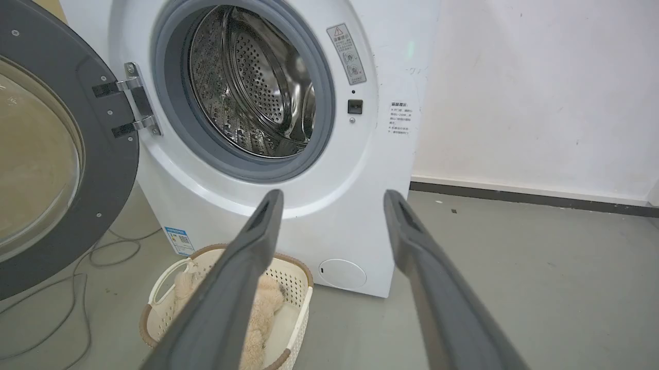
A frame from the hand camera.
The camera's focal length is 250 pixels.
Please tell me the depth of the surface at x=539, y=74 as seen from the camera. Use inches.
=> 27.4 in
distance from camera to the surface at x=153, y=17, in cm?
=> 38.9 cm
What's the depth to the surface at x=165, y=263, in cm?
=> 74.9 cm
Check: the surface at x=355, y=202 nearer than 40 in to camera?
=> yes
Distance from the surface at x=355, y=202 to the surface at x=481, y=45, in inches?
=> 24.3 in
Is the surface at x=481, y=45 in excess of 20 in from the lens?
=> yes
